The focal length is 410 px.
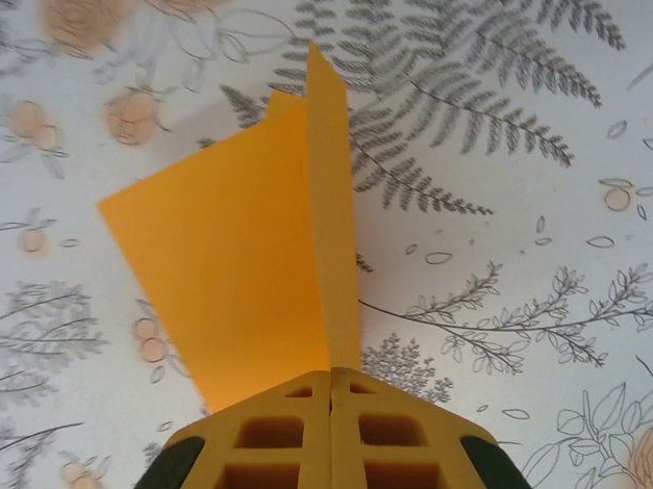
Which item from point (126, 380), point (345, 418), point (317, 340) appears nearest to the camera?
point (345, 418)

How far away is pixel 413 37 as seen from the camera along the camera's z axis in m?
0.129

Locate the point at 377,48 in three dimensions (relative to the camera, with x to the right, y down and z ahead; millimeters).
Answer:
(16, -63, 131)

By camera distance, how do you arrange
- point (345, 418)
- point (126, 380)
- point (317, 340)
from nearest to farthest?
point (345, 418) < point (317, 340) < point (126, 380)

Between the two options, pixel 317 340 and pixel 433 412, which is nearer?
pixel 433 412

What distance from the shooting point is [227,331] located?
0.127 metres

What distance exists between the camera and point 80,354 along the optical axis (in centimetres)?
14.9

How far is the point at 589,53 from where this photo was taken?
0.411 feet

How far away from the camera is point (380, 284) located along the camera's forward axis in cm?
13.7

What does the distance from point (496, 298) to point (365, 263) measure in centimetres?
4.5

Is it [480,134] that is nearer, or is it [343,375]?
[343,375]

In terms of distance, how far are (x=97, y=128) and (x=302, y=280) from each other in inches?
3.56

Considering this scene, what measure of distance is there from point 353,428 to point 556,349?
0.321ft

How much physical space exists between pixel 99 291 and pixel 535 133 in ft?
0.516

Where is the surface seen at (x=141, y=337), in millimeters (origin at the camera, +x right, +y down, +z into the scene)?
(-66, 33, 146)

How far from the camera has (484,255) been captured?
0.438 ft

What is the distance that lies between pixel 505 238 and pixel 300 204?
2.67 inches

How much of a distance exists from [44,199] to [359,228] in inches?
4.40

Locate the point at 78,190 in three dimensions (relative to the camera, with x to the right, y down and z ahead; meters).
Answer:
(-0.087, -0.019, 0.143)

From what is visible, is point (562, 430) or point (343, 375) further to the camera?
point (562, 430)

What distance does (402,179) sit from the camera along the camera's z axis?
0.134 m

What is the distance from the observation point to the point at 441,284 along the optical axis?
135 mm

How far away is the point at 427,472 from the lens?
6.0 cm
